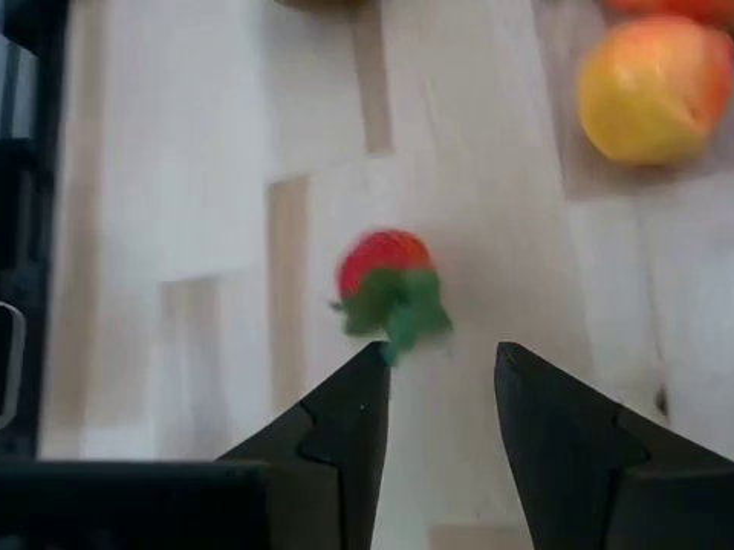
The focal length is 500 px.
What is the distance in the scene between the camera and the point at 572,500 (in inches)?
2.65

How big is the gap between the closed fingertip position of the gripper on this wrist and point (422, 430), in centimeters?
2.7

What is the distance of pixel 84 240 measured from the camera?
19.2cm

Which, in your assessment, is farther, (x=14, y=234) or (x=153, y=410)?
(x=14, y=234)

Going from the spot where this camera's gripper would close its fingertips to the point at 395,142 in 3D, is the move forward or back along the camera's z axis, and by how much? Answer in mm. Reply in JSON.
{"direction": "forward", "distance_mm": 35}

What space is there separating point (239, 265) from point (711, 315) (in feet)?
0.422

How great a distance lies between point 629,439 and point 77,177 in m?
0.211

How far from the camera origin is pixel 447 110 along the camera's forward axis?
0.454 feet

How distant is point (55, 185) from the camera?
0.205 metres

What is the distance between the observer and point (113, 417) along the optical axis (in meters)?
0.169

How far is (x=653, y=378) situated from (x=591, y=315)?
0.062 ft

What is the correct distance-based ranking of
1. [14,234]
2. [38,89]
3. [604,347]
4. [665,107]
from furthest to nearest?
[38,89]
[14,234]
[604,347]
[665,107]

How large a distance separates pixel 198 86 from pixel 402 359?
0.126 metres

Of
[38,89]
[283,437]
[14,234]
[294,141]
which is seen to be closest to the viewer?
[283,437]

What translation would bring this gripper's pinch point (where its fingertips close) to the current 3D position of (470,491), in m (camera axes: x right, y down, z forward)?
(0.008, 0.033, 0.009)

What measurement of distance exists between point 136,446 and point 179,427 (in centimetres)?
1.9

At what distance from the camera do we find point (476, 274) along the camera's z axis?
0.415 ft

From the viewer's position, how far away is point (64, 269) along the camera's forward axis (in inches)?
7.61

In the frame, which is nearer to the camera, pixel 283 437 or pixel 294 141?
pixel 283 437

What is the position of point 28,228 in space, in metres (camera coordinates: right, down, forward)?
(-0.133, -0.018, 0.203)

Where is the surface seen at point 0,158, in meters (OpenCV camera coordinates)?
(-0.147, -0.047, 0.208)

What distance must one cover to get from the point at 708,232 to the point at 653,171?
0.019 meters

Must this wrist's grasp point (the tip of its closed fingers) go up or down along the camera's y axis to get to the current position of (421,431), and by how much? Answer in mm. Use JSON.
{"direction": "down", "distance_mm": 21}

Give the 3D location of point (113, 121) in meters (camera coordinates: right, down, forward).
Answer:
(-0.098, -0.060, 0.198)

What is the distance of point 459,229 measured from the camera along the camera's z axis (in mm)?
131

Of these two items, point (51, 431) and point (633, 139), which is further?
point (51, 431)

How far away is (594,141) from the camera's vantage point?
4.28 inches
